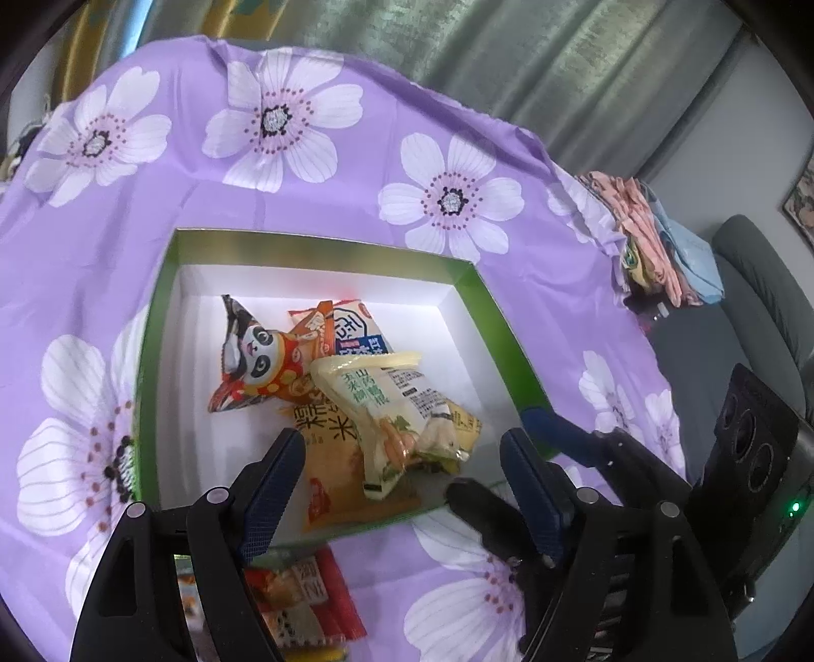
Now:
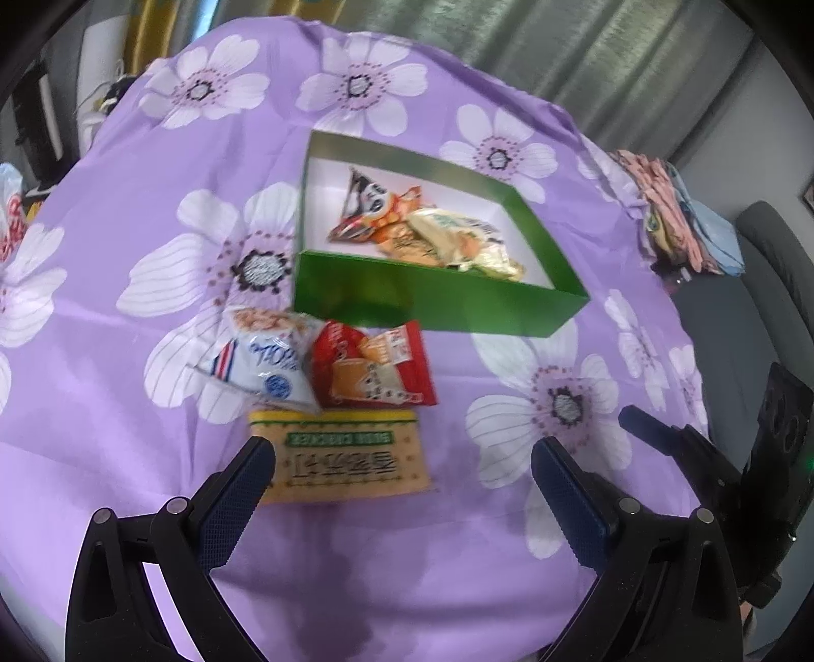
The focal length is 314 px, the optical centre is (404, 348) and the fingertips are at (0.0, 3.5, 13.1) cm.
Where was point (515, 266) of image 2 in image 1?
[468, 424]
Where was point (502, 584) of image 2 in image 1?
out of view
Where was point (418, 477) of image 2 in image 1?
out of view
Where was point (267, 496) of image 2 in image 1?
out of view
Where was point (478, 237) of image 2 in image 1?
[411, 424]
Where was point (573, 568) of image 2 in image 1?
out of view
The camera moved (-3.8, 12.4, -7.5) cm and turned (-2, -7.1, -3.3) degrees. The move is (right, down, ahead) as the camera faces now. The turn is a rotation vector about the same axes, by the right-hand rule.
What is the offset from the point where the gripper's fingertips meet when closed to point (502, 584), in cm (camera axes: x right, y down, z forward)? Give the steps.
In image 1: out of view, so can't triangulate
Estimated depth ~ 15.8 cm
Right of the camera ~ 6.6 cm
Down from the camera ~ 15.8 cm
Offset = (right, down, depth) - fingertips = (6.6, 15.8, 15.8) - (0.0, 3.5, 13.1) = (6.6, 12.3, 2.7) cm
Between the fingers? no
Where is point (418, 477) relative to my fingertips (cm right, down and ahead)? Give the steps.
In image 1: out of view, so can't triangulate
Estimated depth ~ 17.1 cm
Right of the camera ~ 0.9 cm
Down from the camera ~ 7.5 cm
Offset = (right, down, depth) - fingertips = (0.9, 7.5, 17.1) - (0.0, 3.5, 13.1) = (0.9, 4.0, 4.0) cm
Between the fingers? no
